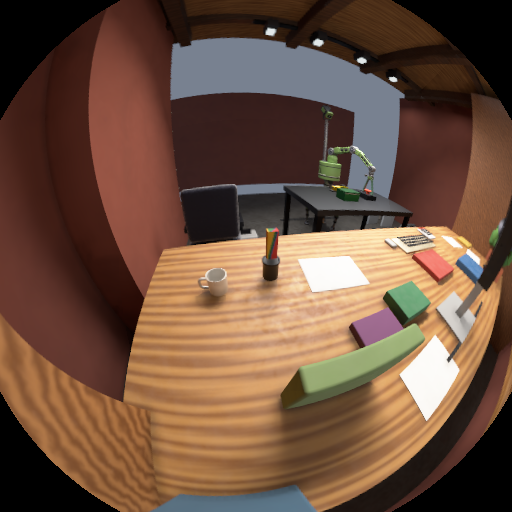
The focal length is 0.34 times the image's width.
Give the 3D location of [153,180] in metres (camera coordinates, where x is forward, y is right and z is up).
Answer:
(1.247, -0.898, 0.662)

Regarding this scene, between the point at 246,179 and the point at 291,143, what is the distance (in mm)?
1992

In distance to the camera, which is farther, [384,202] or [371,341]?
[384,202]

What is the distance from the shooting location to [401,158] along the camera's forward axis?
2.691 meters

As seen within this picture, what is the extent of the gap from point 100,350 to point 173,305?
2.805 ft

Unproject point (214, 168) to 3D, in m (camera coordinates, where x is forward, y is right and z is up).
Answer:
(4.990, -1.326, 2.795)

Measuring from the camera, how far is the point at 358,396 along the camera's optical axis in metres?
0.313

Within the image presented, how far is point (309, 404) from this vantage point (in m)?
0.322

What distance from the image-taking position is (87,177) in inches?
19.49

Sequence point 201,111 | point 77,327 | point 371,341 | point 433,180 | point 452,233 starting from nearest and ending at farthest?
1. point 371,341
2. point 77,327
3. point 452,233
4. point 433,180
5. point 201,111

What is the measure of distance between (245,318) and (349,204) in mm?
1582

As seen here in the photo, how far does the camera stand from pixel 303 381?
19.3 cm

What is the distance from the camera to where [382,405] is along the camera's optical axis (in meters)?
0.267

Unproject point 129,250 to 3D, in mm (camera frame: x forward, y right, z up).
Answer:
(864, -766, 33)

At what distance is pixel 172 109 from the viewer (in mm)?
3532

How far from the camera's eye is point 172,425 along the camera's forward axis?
0.845 feet

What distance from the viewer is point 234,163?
5.022 meters

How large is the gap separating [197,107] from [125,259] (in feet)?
17.817

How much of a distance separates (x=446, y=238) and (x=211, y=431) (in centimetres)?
248.6

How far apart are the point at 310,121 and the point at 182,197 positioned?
18.947ft

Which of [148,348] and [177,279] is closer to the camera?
[148,348]

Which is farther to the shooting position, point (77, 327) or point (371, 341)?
point (77, 327)

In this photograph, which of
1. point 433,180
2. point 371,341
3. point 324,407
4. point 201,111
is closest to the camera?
point 324,407
